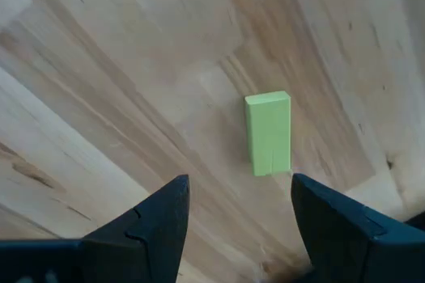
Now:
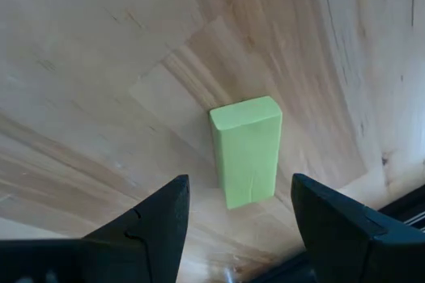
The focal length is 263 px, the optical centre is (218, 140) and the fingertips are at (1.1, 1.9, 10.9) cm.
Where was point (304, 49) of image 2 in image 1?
[305, 61]
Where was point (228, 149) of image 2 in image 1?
[255, 123]
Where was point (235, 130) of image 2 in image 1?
[260, 106]
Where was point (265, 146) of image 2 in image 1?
[280, 122]
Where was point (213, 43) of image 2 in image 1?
[248, 54]
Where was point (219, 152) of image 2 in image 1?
[249, 122]
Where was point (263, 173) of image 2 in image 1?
[280, 149]
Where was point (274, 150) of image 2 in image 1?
[287, 129]
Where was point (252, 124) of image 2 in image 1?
[270, 103]
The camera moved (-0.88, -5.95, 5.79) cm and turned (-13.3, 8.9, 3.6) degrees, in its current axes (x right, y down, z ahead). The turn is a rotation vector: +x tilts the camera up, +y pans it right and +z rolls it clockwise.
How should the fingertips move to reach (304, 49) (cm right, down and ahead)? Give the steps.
Same point in image 1: (305, 61)
Lens distortion: small
Corrected for the turn = (305, 61) rotated by (13.3, -8.9, -3.6) degrees = (261, -12)
Shift in y = -12 - 49 = -61 px
Pixels from centre = -12 - 140 = -152 px
Depth = (focal length * move down - pixels from centre * move ahead) / shift = (263 * (-5.95) - (-152) * 5.79) / (-61) = (-1564.85 - (-880.08)) / (-61) = -684.77 / (-61) = 11.2 cm
Right of the camera = (x - centre x) * depth / focal length = (304 - 218) * 11.2 / 263 = 3.7 cm
Down from the camera = (y - centre y) * depth / focal length = (49 - 140) * 11.2 / 263 = -3.9 cm
From the fingertips = (right, down, depth) - fingertips = (3.7, -3.9, 11.2) - (1.1, 1.9, 10.9) = (2.6, -5.8, 0.3) cm
Between the fingers? no
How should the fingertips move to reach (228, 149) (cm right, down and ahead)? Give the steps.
Same point in image 1: (255, 123)
Lens distortion: small
Corrected for the turn = (255, 123) rotated by (13.3, -8.9, -3.6) degrees = (211, 59)
Shift in y = 59 - 149 = -90 px
Pixels from centre = 59 - 140 = -81 px
Depth = (focal length * move down - pixels from centre * move ahead) / shift = (263 * (-5.95) - (-81) * 5.79) / (-90) = (-1564.85 - (-468.99)) / (-90) = -1095.86 / (-90) = 12.2 cm
Right of the camera = (x - centre x) * depth / focal length = (228 - 218) * 12.2 / 263 = 0.5 cm
Down from the camera = (y - centre y) * depth / focal length = (149 - 140) * 12.2 / 263 = 0.4 cm
From the fingertips = (right, down, depth) - fingertips = (0.5, 0.4, 12.2) - (1.1, 1.9, 10.9) = (-0.6, -1.5, 1.3) cm
Between the fingers? no
